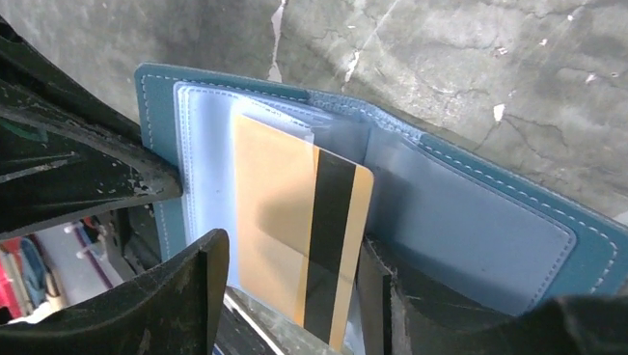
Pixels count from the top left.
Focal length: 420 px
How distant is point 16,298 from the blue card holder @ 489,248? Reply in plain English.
Straight line: 57.2 inches.
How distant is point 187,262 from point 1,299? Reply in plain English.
Straight line: 56.2 inches.
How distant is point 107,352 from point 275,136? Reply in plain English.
Straight line: 3.1 inches.
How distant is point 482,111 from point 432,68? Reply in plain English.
Straight line: 0.7 inches.
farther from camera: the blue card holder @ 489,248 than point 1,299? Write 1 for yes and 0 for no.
0
